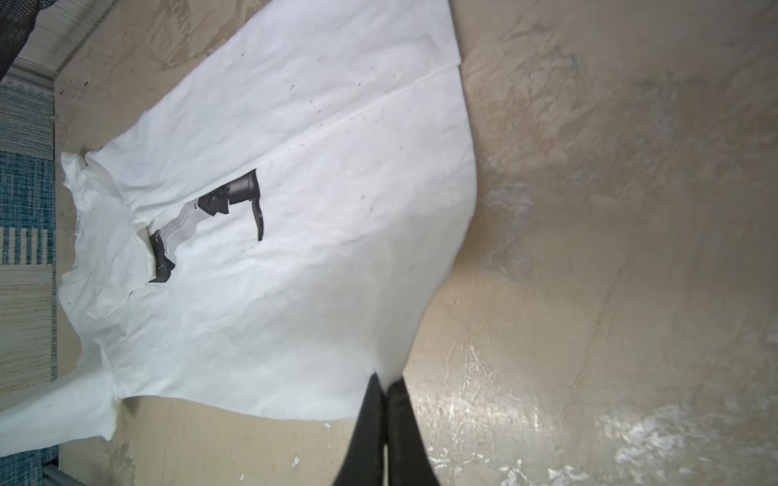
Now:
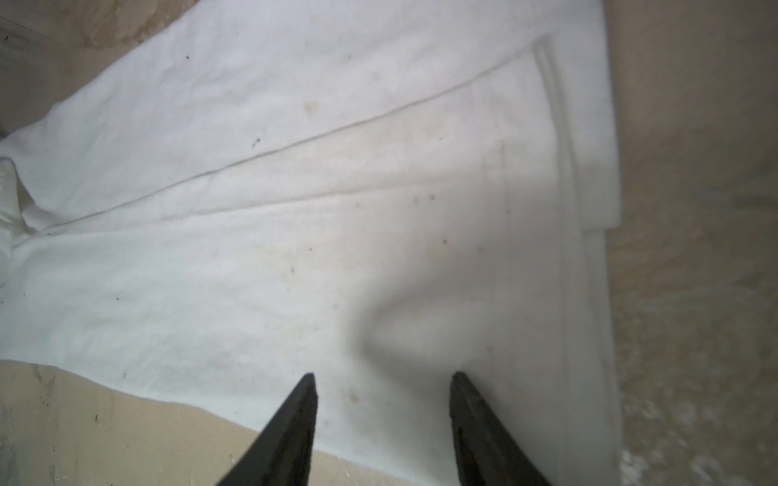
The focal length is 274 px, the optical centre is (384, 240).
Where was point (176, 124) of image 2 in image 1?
[239, 95]
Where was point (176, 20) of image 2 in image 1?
[233, 35]
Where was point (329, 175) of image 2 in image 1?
[336, 90]
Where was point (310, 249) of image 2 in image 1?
[330, 132]
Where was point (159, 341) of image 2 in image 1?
[240, 229]
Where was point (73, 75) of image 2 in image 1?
[155, 90]
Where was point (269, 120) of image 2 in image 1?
[299, 72]
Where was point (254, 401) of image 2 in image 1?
[306, 231]
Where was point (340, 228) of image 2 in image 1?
[345, 115]
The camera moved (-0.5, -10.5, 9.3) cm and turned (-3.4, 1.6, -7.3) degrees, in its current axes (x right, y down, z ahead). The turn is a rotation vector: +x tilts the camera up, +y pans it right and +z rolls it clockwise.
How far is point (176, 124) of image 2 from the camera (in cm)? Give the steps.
Same point in image 1: (239, 95)
Lens distortion: small, but non-square pixels can throw off triangulation
Depth: about 16.9 cm
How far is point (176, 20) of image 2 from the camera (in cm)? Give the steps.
Same point in image 1: (233, 35)
Lens distortion: small, but non-square pixels can throw off triangulation
Depth: about 17.4 cm
